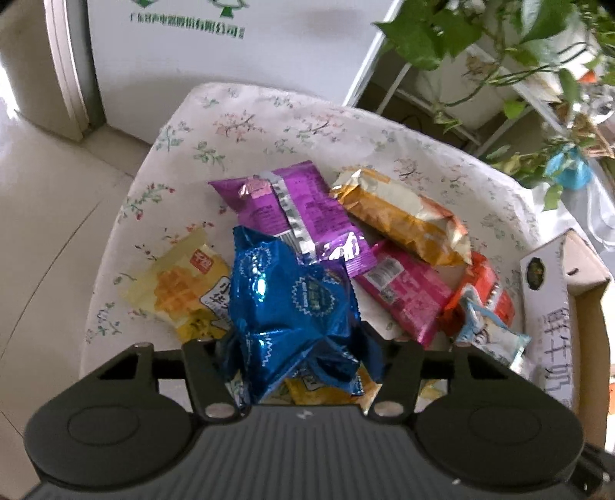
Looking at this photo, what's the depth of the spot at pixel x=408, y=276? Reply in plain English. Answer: From where the picture was taken, the spot at pixel x=408, y=276 is about 21.4 centimetres away.
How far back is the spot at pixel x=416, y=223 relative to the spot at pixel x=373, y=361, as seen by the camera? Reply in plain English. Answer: The difference in camera distance, the spot at pixel x=416, y=223 minus the spot at pixel x=373, y=361, is 8.4 centimetres.
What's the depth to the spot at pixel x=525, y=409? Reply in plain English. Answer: The image puts the spot at pixel x=525, y=409 at a depth of 4.8 centimetres.
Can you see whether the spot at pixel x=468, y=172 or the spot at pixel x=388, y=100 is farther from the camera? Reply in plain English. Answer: As for the spot at pixel x=468, y=172 and the spot at pixel x=388, y=100, the farther away is the spot at pixel x=388, y=100.
